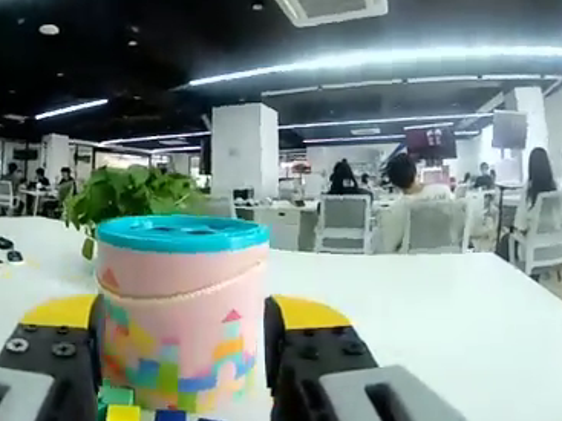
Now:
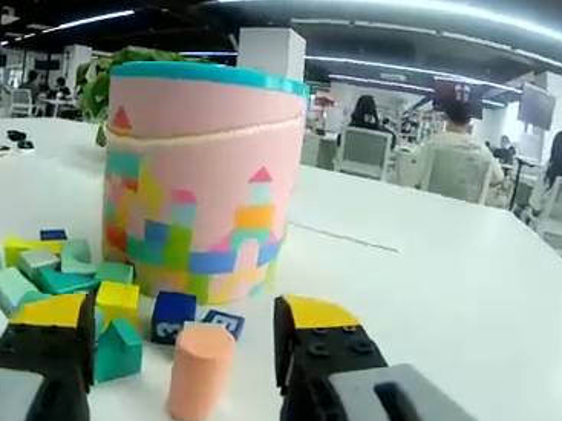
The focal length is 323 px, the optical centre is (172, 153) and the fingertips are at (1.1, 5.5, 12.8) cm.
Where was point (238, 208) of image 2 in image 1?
[214, 343]
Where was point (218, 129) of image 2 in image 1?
[193, 289]
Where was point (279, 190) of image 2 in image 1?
[249, 321]
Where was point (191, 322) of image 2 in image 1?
out of view
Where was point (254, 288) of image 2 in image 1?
[235, 394]
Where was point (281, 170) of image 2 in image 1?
[248, 308]
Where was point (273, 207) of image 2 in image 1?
[244, 336]
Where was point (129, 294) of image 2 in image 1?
[132, 414]
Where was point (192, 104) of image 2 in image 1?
[170, 272]
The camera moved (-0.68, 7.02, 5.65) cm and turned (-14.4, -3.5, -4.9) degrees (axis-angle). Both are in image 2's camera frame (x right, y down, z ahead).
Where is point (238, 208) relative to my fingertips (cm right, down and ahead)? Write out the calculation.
Match in image 1: (214, 343)
Lens distortion: too large to triangulate
Estimated depth ≈ 24.8 cm
Right of the camera ≈ 5.2 cm
Down from the camera ≈ 4.4 cm
Offset = (right, down, depth) − fingertips = (5.2, 4.4, 24.8) − (1.1, 5.5, 12.8) = (4.1, -1.1, 12.0) cm
Between the fingers? no
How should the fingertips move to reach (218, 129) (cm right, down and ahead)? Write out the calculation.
Match in image 1: (193, 289)
Lens distortion: too large to triangulate
Estimated depth ≈ 23.4 cm
Right of the camera = (x − centre x) × depth ÷ focal length = (218 − 172) × 23.4 ÷ 323 = 3.3 cm
Down from the camera = (y − centre y) × depth ÷ focal length = (129 − 153) × 23.4 ÷ 323 = -1.7 cm
Offset = (right, down, depth) − fingertips = (3.3, -1.7, 23.4) − (1.1, 5.5, 12.8) = (2.2, -7.2, 10.6) cm
Between the fingers? no
